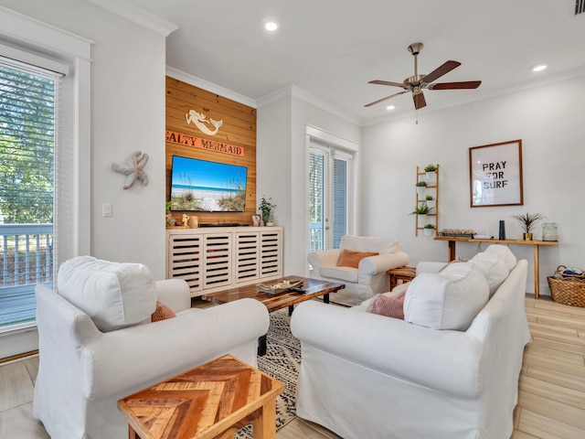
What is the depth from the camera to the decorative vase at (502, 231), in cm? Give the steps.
Opposite edges: (502, 219), (502, 240)
True size across the view ~ 28.7 cm
Size in the image = 240 - 219 = 21 px
Focal length ~ 300 px
Distance from the camera = focal length * true size / size in the image = 300 * 28.7 / 21 = 410.0 cm
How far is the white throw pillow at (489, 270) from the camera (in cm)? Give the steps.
Opposite edges: (478, 253), (499, 287)
True size across the view ~ 21.9 cm
Size in the image = sqrt((499 - 478)**2 + (287 - 253)**2) = 40 px
Distance from the camera = focal length * true size / size in the image = 300 * 21.9 / 40 = 164.2 cm
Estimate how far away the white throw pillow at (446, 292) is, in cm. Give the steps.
Opposite edges: (403, 298), (489, 298)
True size across the view ~ 34.6 cm
Size in the image = 489 - 403 = 86 px
Distance from the camera = focal length * true size / size in the image = 300 * 34.6 / 86 = 120.7 cm
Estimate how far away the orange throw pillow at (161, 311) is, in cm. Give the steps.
Opposite edges: (151, 314), (175, 314)
True size across the view ~ 11.4 cm
Size in the image = 175 - 151 = 24 px
Distance from the camera = focal length * true size / size in the image = 300 * 11.4 / 24 = 142.5 cm
